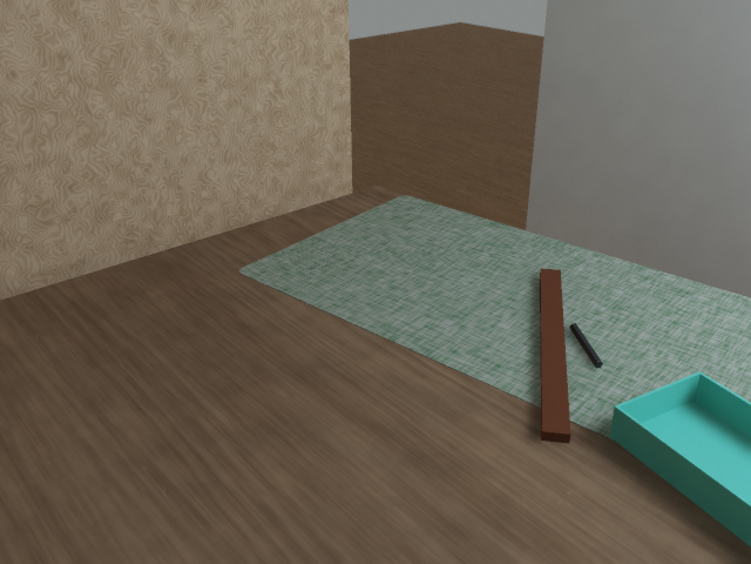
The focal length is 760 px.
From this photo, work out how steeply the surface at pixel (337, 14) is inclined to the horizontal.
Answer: Around 90°
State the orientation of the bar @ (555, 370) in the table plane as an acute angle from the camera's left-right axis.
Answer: Around 79°
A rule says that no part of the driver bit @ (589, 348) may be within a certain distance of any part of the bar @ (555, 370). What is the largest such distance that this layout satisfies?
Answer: Around 0.006 metres
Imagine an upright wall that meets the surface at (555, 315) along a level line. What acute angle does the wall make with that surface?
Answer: Around 90°
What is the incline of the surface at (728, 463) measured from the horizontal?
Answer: Around 0°
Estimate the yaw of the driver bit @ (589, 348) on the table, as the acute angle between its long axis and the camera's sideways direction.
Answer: Around 83°
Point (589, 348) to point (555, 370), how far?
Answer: Around 0.055 metres
